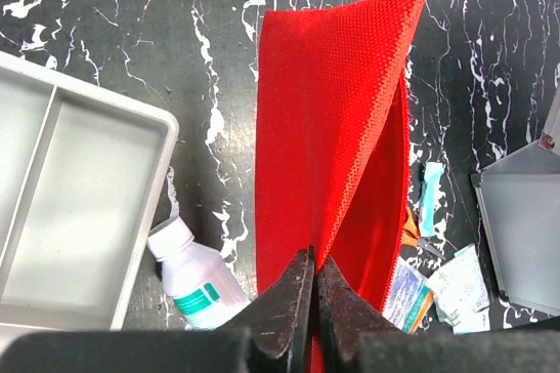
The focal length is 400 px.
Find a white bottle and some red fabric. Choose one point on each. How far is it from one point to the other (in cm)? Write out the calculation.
White bottle: at (197, 278), depth ~ 26.6 cm
Red fabric: at (333, 144), depth ~ 12.5 cm
Gap across the image ~ 10.8 cm
Depth gap = 26.6 - 12.5 = 14.1 cm
Straight-line distance = sqrt(gap across the image**2 + depth gap**2) = sqrt(10.8**2 + 14.1**2) = 17.8 cm
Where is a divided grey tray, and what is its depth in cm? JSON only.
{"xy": [87, 150], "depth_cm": 26.7}
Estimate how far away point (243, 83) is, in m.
0.314
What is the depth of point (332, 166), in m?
0.124
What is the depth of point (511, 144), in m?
0.460
